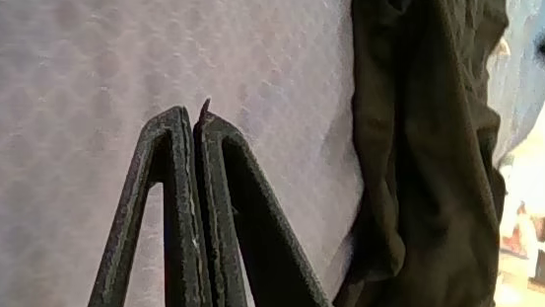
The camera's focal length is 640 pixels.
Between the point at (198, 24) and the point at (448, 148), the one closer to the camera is the point at (198, 24).
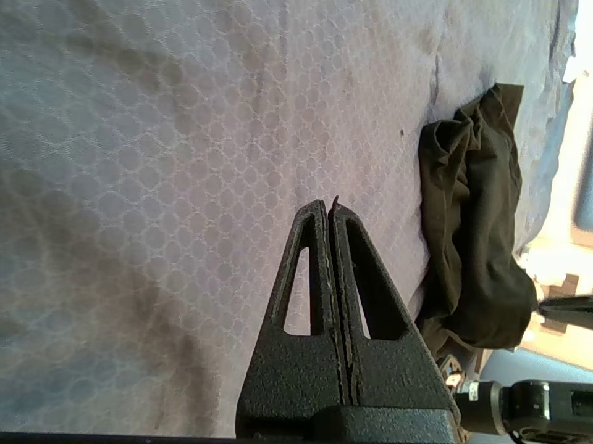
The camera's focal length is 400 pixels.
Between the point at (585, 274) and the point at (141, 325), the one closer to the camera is the point at (141, 325).
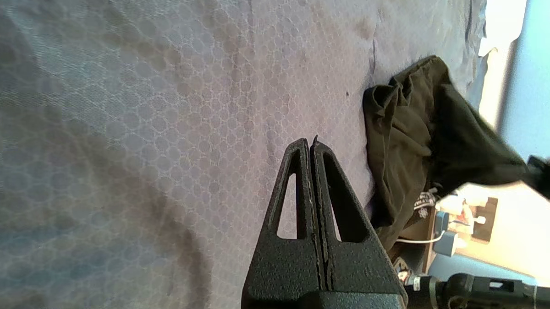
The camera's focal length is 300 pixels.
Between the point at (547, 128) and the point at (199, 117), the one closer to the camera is the point at (199, 117).
